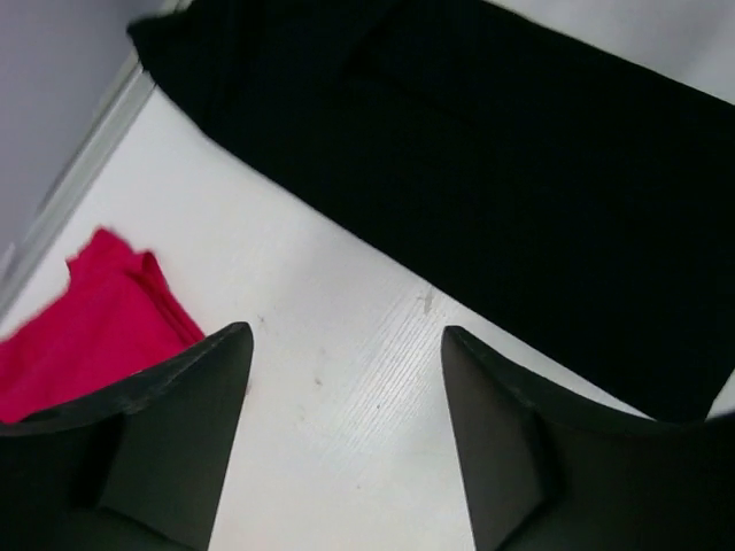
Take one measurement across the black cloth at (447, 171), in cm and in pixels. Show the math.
Actual span ≈ 25.7 cm
Opposite edges: (395, 258), (535, 26)
Span in pixels = √((535 - 395)² + (258 - 26)²) = 271 px
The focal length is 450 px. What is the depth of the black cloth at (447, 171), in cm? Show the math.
Depth = focal length · actual span / span in pixels = 450 · 25.7 / 271 = 42.7 cm
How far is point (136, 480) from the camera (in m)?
0.074
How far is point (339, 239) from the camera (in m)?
0.445
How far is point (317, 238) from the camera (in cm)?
45.1
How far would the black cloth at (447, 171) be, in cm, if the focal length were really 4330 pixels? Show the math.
Depth = focal length · actual span / span in pixels = 4330 · 25.7 / 271 = 410.6 cm
